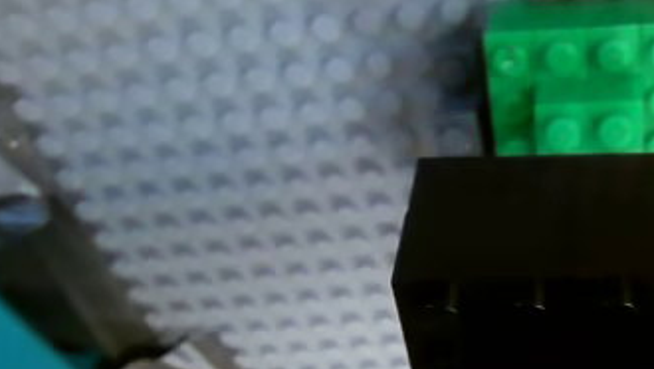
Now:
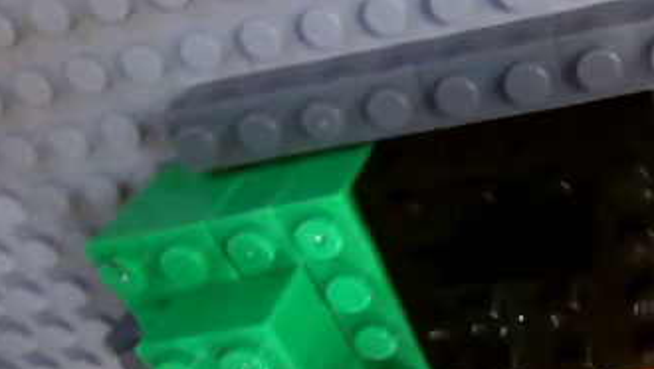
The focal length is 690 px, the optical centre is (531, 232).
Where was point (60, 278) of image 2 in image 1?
[347, 94]
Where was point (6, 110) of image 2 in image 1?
out of view
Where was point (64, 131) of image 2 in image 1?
out of view
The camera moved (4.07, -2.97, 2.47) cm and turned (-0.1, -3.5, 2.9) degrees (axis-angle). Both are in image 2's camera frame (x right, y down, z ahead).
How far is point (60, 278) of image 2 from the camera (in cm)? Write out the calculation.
Match in image 1: (347, 94)
Lens distortion: small
Corrected for the turn = (347, 94) rotated by (0.1, 3.5, -2.9) degrees = (385, 103)
Disparity in x = 385 - 60 = 325 px
Pixels from centre = 385 - 531 = -146 px
Depth = (focal length × move right - pixels from centre × move ahead) / disparity = (690 × 4.07 - (-146) × 2.47) / 325 = (2808.3 - (-360.62)) / 325 = 3168.92 / 325 = 9.8 cm
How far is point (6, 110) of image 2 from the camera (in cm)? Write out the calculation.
Match in image 1: out of view, so can't triangulate
Depth by eye ≈ 8.4 cm
